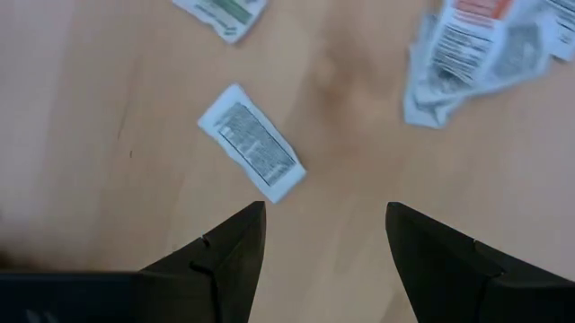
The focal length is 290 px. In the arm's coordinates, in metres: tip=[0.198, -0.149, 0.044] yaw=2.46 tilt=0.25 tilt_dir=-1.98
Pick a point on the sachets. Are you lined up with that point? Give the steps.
Sachets: pixel (250, 143)
Spot straight below the gripper: (315, 189)
Gap right in the picture ≈ -0.036 m
Gap up in the picture ≈ 0.026 m
Picture right, in the arm's axes = (cos(yaw), sin(yaw)) = (cos(2.46), sin(2.46)) = (-0.777, 0.630)
Picture up, in the arm's axes = (-sin(yaw), cos(yaw)) = (-0.630, -0.777)
Move = gap right × picture right + gap up × picture up = -0.036 × (-0.777, 0.630) + 0.026 × (-0.630, -0.777) = (0.012, -0.043) m
Goal = tip + move = (0.198, -0.149) + (0.012, -0.043) = (0.210, -0.192) m
Distance to move = √(0.012² + (-0.043)²) = 0.045 m
Lined up (within 0.02 m)? 0.045 ≥ 0.02, so no
